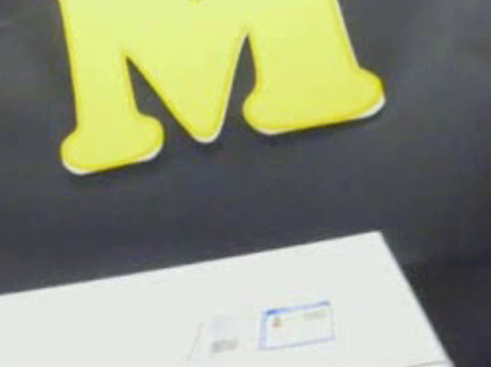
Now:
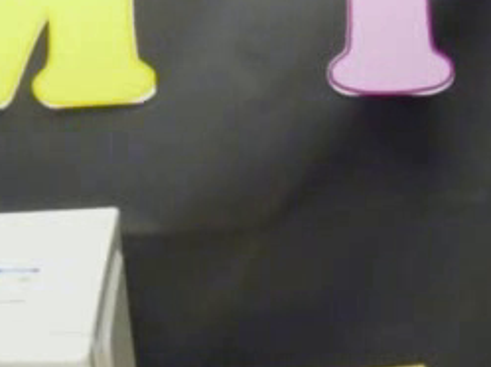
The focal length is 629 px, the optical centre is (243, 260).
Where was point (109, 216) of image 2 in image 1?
[374, 241]
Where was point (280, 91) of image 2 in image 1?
out of view
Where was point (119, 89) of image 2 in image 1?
[343, 103]
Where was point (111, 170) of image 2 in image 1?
[351, 195]
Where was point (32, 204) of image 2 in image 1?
[269, 242]
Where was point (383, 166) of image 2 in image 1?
out of view
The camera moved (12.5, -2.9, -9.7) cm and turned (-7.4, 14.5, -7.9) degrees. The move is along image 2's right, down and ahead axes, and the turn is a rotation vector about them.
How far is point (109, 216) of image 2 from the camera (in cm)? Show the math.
Same point in image 1: (374, 241)
Lens distortion: too large to triangulate
Depth: about 66.1 cm
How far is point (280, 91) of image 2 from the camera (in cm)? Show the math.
Same point in image 1: out of view, so can't triangulate
Depth: about 70.2 cm
